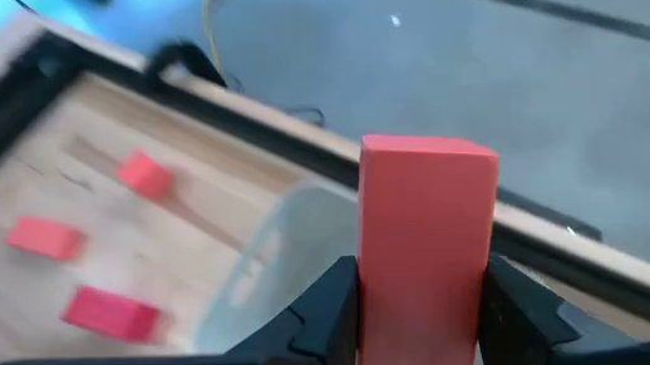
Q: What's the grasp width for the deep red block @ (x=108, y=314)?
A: Roughly 3.0cm
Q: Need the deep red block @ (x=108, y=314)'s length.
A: Roughly 6.6cm
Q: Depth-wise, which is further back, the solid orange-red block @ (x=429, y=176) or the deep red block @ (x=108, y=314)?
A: The deep red block
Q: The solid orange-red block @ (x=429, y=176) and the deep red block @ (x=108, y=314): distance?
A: Roughly 33.1cm
